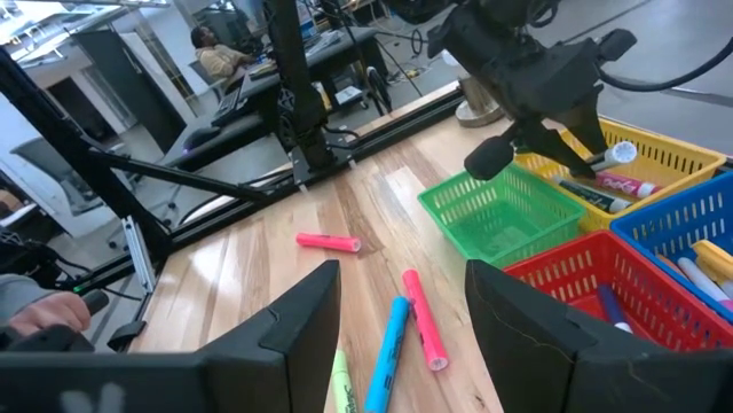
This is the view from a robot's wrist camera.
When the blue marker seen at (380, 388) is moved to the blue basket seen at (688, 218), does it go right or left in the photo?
right
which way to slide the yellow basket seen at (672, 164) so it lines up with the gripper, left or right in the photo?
left
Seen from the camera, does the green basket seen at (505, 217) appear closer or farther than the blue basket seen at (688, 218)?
farther
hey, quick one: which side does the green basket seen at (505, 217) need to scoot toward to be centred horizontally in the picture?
left
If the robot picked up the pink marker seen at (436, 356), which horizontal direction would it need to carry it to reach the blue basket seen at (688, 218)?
right
